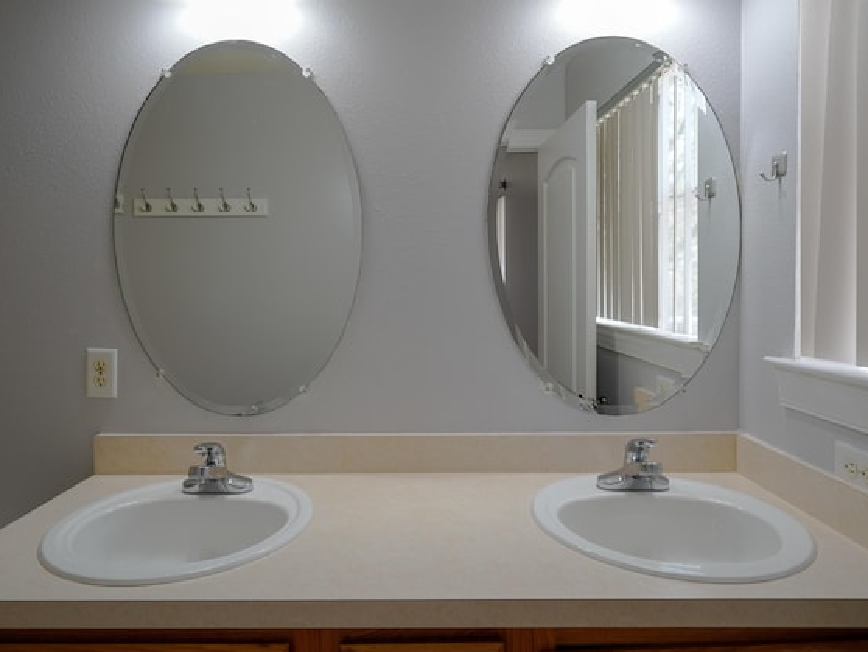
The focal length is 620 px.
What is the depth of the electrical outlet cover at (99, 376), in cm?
147.6
